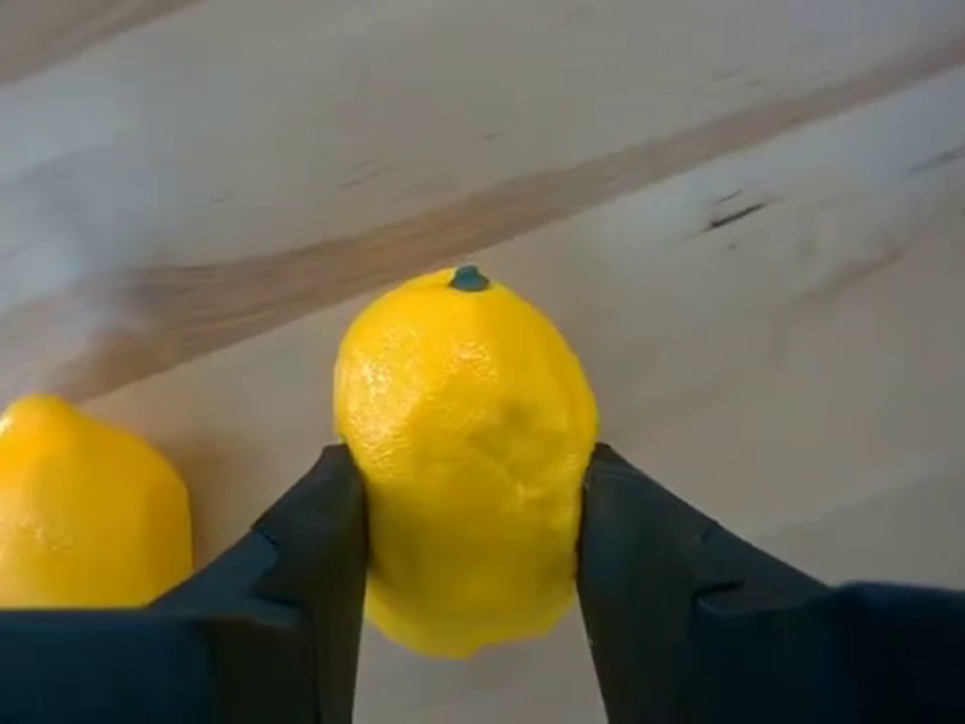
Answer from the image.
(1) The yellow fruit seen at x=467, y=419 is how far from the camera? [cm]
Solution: about 9.2 cm
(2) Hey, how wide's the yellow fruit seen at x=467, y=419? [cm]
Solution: about 3.4 cm
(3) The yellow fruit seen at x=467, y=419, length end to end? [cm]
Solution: about 5.8 cm
